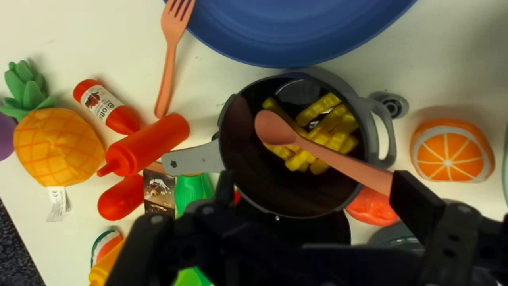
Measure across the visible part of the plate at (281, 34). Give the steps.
Physical span ≈ 15.2 cm
Opposite edges: (192, 33), (378, 33)
Span in the image = 378 - 192 = 186 px
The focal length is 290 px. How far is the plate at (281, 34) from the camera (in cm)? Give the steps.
Depth = focal length × physical span / span in the image = 290 × 15.2 / 186 = 23.7 cm
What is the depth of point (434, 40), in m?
0.23
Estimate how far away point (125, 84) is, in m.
0.35
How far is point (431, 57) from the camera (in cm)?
23.5
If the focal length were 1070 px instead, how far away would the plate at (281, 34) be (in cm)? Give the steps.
Depth = focal length × physical span / span in the image = 1070 × 15.2 / 186 = 87.4 cm
